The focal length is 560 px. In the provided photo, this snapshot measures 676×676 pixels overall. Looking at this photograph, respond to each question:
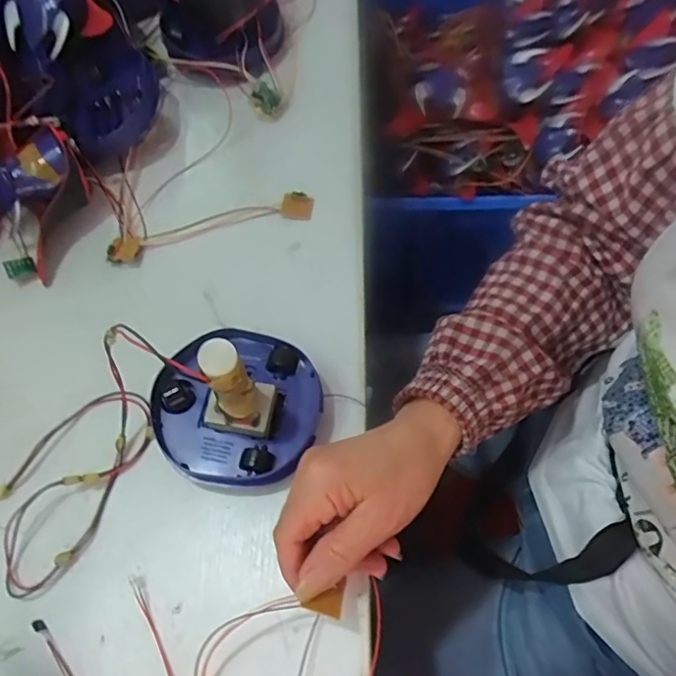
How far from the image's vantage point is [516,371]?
0.340m

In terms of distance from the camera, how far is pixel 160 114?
0.529 metres

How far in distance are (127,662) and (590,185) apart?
0.409 m

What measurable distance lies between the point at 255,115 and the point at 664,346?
39.5 cm

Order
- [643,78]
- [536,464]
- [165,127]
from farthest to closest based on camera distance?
[643,78] → [165,127] → [536,464]

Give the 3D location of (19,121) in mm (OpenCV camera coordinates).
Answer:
(-245, -160, 462)

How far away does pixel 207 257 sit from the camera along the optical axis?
1.604 ft

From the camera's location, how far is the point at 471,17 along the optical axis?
84.3 cm

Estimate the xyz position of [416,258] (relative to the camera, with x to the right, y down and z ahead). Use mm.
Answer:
(101, -95, 750)

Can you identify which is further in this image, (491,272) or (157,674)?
(491,272)

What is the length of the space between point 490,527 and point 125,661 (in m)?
0.368

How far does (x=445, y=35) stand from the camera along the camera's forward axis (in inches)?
33.25

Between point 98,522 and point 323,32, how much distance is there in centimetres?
48.8

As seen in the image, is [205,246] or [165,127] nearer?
[205,246]

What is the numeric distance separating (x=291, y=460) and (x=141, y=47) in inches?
16.06

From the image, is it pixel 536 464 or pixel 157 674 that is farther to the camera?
pixel 536 464

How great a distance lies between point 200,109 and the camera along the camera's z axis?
0.542 metres

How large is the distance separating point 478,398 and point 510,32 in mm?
572

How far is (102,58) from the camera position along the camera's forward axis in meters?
0.525

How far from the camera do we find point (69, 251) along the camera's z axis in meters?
0.464

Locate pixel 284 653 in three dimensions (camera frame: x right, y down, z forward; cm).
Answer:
(-3.2, 19.0, 30.8)

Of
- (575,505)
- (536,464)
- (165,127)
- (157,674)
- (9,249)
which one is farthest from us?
(165,127)

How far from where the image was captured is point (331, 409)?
38.7 centimetres
